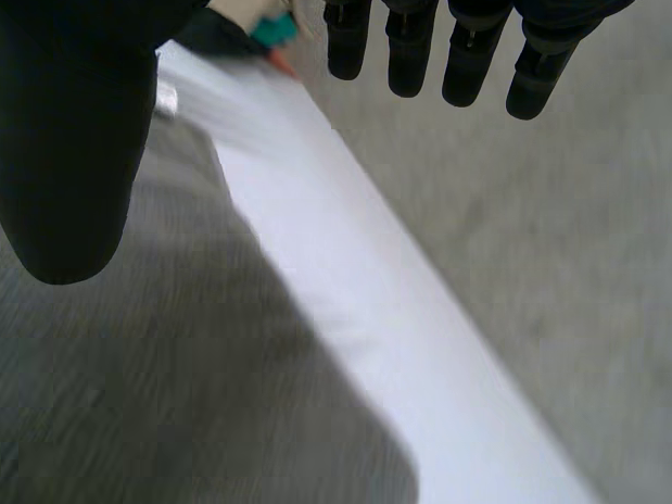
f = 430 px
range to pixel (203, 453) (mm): 195
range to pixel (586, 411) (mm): 554
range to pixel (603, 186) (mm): 560
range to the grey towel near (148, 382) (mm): 197
